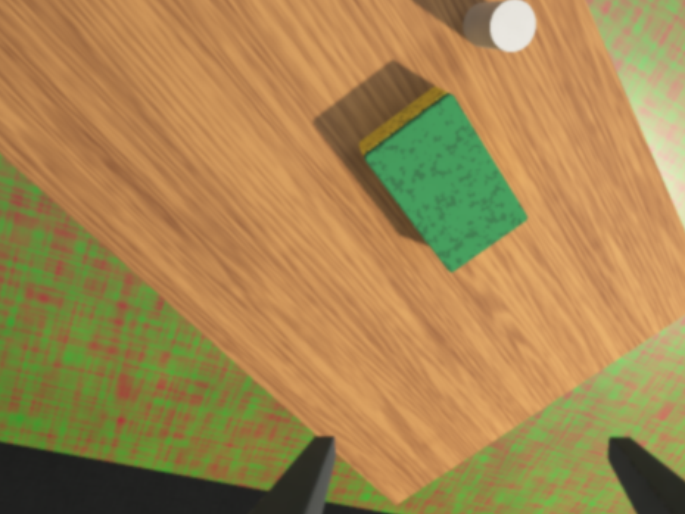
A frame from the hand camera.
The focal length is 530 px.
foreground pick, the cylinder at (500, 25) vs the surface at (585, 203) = cylinder at (500, 25)
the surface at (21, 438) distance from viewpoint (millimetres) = 410
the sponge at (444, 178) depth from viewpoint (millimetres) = 309
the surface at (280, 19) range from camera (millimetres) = 310
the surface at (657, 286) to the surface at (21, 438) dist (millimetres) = 486
